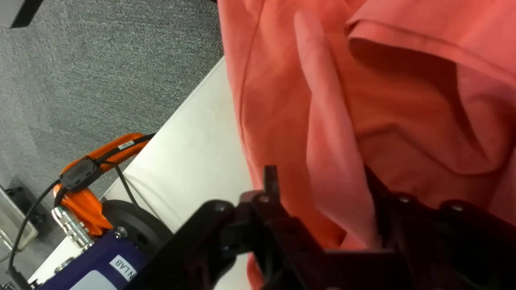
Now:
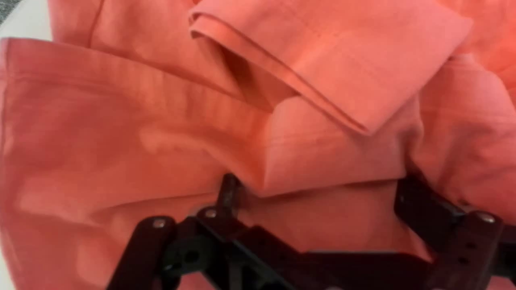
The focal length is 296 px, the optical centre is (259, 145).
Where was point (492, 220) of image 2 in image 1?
on the gripper
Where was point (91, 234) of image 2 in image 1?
[324, 219]
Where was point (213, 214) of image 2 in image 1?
on the gripper
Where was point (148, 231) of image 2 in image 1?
on the gripper
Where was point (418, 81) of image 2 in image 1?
out of view
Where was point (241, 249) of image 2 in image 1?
on the gripper
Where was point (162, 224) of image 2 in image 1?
on the gripper
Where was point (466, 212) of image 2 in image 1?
on the gripper
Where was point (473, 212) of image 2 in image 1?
on the gripper
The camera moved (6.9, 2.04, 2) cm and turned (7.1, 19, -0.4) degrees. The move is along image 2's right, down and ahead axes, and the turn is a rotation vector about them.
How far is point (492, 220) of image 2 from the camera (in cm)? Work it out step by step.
Match in image 1: it moves with the camera, so can't triangulate
Depth ≈ 11.0 cm
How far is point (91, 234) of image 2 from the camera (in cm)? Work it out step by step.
Match in image 1: (324, 219)
Lens distortion: small
With the camera's turn undone = (324, 219) rotated by (-7.1, -19, 0.4) degrees = (224, 258)
Parallax in x = 224 − 91 = 133 px
Pixels from centre = 224 − 259 = -35 px
Depth = (focal length × move right − pixels from centre × move ahead) / parallax = (296 × 6.9 − (-35) × 2) / 133 = (2042.4 − (-70)) / 133 = 2112.4 / 133 = 15.9 cm
